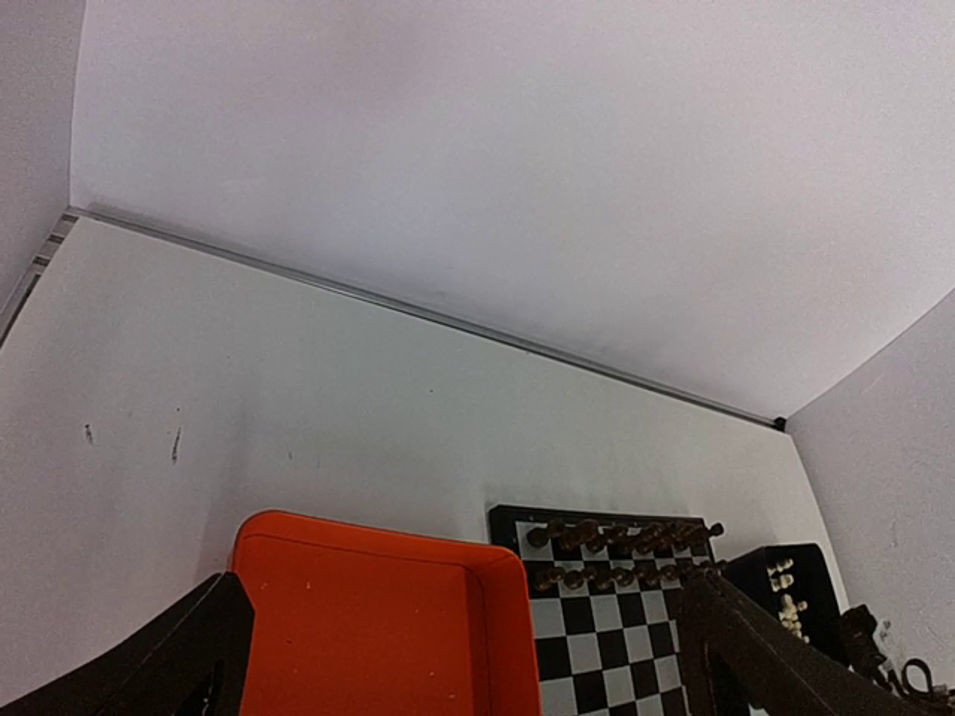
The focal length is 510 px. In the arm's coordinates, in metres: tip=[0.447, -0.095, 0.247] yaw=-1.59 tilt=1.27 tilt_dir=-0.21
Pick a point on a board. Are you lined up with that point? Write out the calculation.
Board: pixel (608, 645)
Going straight down, the gripper lands at: (260, 683)
Offset right in the picture ≈ 0.260 m
Offset up in the picture ≈ 0.049 m
Picture right, in the arm's axes = (cos(yaw), sin(yaw)) = (cos(-1.59), sin(-1.59)) = (-0.019, -1.000)
Picture up, in the arm's axes = (-sin(yaw), cos(yaw)) = (1.000, -0.019)
Move = offset right × picture right + offset up × picture up = 0.260 × (-0.019, -1.000) + 0.049 × (1.000, -0.019) = (0.044, -0.261) m
Target = tip + move = (0.447, -0.095) + (0.044, -0.261) = (0.491, -0.356) m
Length of the move = √(0.044² + (-0.261)²) = 0.265 m
Lined up (within 0.02 m)? 0.265 ≥ 0.02, so no
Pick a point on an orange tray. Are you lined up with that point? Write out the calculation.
Orange tray: pixel (379, 622)
Going straight down, the gripper lands at: (260, 683)
Offset right in the picture ≈ 0.071 m
Offset up in the picture ≈ 0.054 m
Picture right, in the arm's axes = (cos(yaw), sin(yaw)) = (cos(-1.59), sin(-1.59)) = (-0.019, -1.000)
Picture up, in the arm's axes = (-sin(yaw), cos(yaw)) = (1.000, -0.019)
Move = offset right × picture right + offset up × picture up = 0.071 × (-0.019, -1.000) + 0.054 × (1.000, -0.019) = (0.053, -0.072) m
Target = tip + move = (0.447, -0.095) + (0.053, -0.072) = (0.500, -0.167) m
Length of the move = √(0.053² + (-0.072)²) = 0.089 m
Lined up (within 0.02 m)? 0.089 ≥ 0.02, so no
